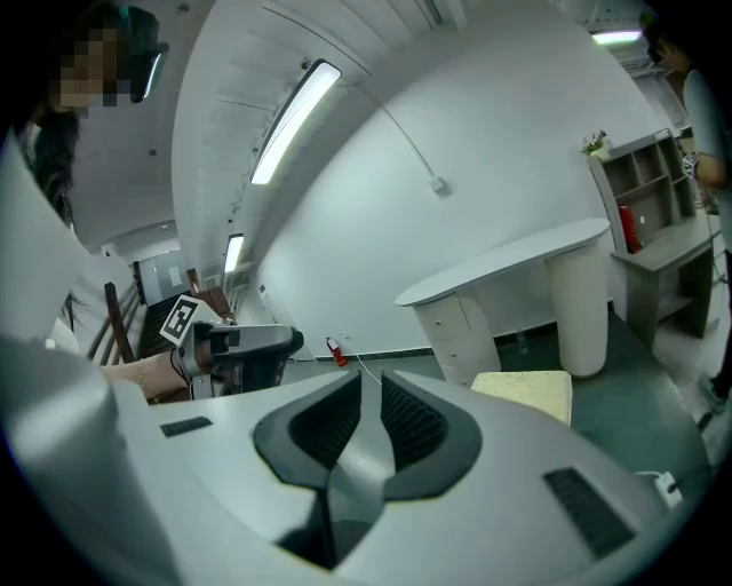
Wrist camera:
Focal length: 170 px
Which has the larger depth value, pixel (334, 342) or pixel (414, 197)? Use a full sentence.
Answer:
Of the pair pixel (334, 342) and pixel (414, 197), the one farther out is pixel (334, 342).
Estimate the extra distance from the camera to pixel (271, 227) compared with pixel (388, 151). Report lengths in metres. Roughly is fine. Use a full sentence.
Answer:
Pixel (271, 227) is more remote from the camera than pixel (388, 151) by 1.2 m.
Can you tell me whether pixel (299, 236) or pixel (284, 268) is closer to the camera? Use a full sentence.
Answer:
Of the two, pixel (299, 236) and pixel (284, 268), the one nearest the camera is pixel (299, 236).
